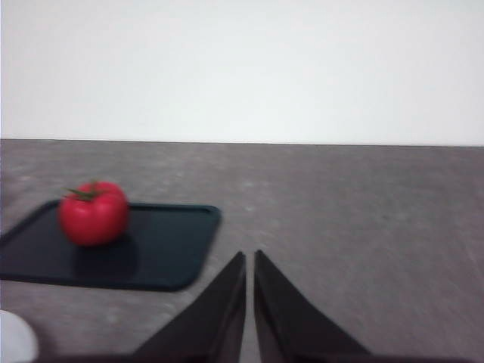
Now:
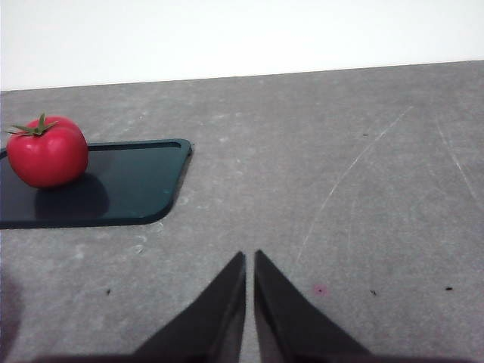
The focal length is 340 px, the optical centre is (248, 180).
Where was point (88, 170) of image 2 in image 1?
[125, 231]
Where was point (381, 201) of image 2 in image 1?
[397, 292]
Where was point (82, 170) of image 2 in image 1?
[121, 232]
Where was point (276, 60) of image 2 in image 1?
[303, 131]
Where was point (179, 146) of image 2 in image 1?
[209, 213]
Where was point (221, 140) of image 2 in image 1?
[248, 209]
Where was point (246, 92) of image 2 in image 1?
[274, 161]
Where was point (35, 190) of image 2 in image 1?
[76, 247]
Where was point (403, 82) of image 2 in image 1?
[424, 164]
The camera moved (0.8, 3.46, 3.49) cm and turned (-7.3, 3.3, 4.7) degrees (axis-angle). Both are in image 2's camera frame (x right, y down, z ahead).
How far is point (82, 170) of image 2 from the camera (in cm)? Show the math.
Match in image 1: (121, 232)
Lens distortion: small
Corrected for the turn = (121, 232) rotated by (7.3, -3.3, -4.7) degrees = (103, 200)
Disparity in y = 200 - 170 = 30 px
Pixels from centre = 200 - 180 = 20 px
Depth = (focal length * move down - pixels from centre * move ahead) / disparity = (340 * 3.46 - 20 * 3.49) / 30 = (1176.4 - 69.8) / 30 = 1106.6 / 30 = 36.9 cm
